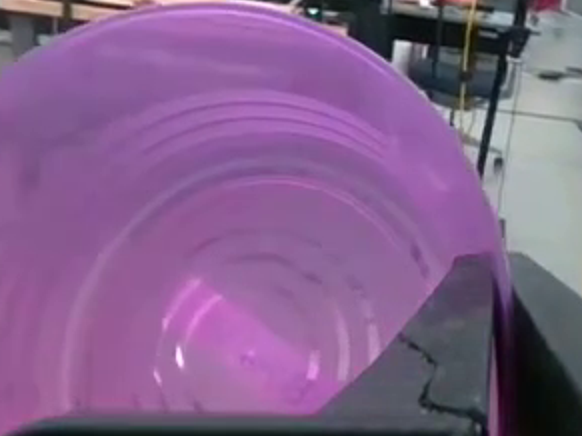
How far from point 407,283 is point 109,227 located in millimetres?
63

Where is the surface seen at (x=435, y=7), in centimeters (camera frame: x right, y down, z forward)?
(55.7, -82.3, 242.1)

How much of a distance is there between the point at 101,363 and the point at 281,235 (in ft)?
0.150

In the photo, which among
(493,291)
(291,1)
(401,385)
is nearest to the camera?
(401,385)

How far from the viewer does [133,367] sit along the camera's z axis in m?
0.146

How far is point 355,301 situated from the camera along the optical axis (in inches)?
5.37

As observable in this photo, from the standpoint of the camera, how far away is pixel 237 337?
0.144 m

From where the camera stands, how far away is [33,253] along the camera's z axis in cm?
14.3

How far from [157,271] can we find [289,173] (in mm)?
36

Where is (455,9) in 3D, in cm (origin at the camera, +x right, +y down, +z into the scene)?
(63.4, -81.4, 240.5)

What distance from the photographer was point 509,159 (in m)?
3.801

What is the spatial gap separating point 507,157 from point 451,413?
3875 millimetres

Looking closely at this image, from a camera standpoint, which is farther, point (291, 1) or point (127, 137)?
point (291, 1)

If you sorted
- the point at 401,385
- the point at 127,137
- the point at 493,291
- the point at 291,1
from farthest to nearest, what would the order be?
1. the point at 291,1
2. the point at 127,137
3. the point at 493,291
4. the point at 401,385

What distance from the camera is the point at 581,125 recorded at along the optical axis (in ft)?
14.911

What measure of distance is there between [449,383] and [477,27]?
253.0 centimetres

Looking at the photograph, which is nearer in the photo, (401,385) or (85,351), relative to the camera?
(401,385)

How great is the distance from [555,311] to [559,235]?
309.0 centimetres

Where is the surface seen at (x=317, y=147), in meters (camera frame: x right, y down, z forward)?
(0.006, -0.014, 0.131)

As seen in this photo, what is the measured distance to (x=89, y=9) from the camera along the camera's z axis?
95.49 inches

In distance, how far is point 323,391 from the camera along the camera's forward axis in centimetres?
13.8

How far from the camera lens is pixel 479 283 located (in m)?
0.089

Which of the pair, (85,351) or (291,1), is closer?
(85,351)
